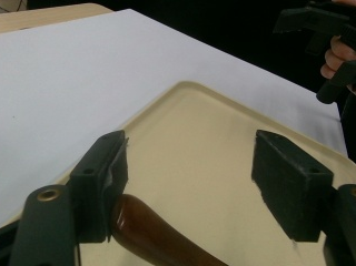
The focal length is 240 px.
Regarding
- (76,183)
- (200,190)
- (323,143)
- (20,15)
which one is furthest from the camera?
(20,15)

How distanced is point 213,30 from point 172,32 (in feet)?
2.123

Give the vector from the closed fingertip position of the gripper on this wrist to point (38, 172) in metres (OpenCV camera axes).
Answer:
(-0.116, 0.024, 0.073)

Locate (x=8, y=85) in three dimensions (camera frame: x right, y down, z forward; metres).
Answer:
(-0.181, -0.052, 0.247)

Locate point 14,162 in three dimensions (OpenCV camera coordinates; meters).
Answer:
(-0.131, 0.023, 0.186)

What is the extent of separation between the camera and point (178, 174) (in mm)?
227

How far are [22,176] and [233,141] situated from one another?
22.2cm

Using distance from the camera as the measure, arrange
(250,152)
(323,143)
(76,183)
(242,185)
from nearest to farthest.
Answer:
(76,183)
(242,185)
(250,152)
(323,143)

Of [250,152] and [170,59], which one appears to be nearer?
[250,152]

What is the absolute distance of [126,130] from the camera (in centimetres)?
23.8

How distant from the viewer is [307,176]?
0.228 feet

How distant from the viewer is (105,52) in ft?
1.201

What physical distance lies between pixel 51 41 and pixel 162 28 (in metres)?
0.255

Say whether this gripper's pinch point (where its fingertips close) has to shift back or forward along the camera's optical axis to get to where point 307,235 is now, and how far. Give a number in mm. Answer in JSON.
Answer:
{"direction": "back", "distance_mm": 38}

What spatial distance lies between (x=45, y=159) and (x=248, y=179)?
7.67 inches

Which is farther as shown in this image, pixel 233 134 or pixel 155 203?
pixel 233 134

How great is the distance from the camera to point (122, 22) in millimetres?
482

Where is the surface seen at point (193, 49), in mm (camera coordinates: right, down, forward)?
(32, -170, 489)

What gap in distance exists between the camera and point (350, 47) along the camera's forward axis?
0.288m

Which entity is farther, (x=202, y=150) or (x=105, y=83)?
(x=105, y=83)

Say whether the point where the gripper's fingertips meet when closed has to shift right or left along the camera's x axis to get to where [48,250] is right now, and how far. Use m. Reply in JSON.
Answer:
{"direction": "left", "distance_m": 0.030}

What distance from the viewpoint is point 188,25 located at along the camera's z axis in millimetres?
1145

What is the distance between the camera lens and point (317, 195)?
0.071 metres

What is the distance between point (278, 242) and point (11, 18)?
0.509 m

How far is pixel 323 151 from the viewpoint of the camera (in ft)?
1.086

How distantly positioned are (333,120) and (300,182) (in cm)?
44.2

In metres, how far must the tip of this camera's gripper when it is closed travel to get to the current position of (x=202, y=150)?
0.152
